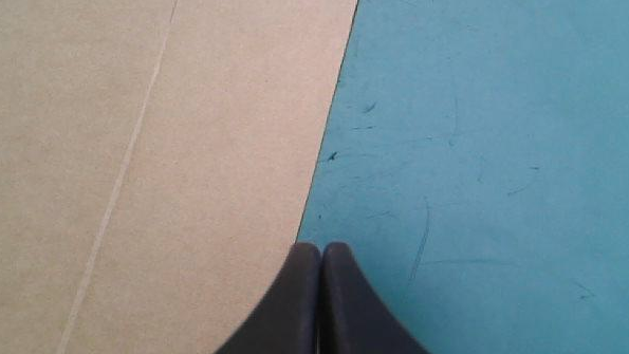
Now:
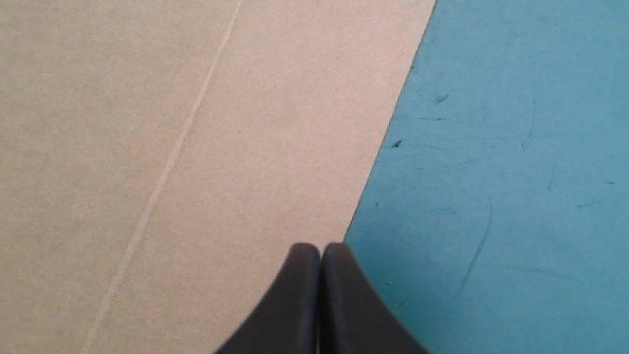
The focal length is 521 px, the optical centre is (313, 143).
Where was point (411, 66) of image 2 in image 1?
[338, 79]
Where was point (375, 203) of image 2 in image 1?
[318, 216]
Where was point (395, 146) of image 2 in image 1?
[331, 158]
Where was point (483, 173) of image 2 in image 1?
[417, 174]
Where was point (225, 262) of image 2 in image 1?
[177, 295]
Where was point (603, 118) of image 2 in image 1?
[521, 108]
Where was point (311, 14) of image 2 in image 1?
[236, 41]
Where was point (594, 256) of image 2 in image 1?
[529, 240]
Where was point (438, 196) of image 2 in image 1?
[377, 201]
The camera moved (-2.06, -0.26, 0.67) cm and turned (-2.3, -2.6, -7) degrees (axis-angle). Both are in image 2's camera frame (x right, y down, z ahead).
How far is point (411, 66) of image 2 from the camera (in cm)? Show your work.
In image 1: (338, 79)
Lens distortion: small
With the camera's turn undone = (338, 79) rotated by (2.3, 2.6, 7) degrees = (371, 62)
Shift in x = 371 - 411 = -40 px
Pixels from centre = 371 - 313 = 58 px
Depth = (focal length * move right - pixels from centre * move ahead) / shift = (521 * (-2.06) - 58 * 0.67) / (-40) = (-1073.26 - 38.86) / (-40) = -1112.12 / (-40) = 27.8 cm
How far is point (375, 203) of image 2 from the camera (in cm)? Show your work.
In image 1: (318, 216)
Lens distortion: small
With the camera's turn undone = (318, 216) rotated by (2.3, 2.6, 7) degrees = (334, 196)
Shift in x = 334 - 375 = -41 px
Pixels from centre = 334 - 313 = 21 px
Depth = (focal length * move right - pixels from centre * move ahead) / shift = (521 * (-2.06) - 21 * 0.67) / (-41) = (-1073.26 - 14.07) / (-41) = -1087.33 / (-41) = 26.5 cm
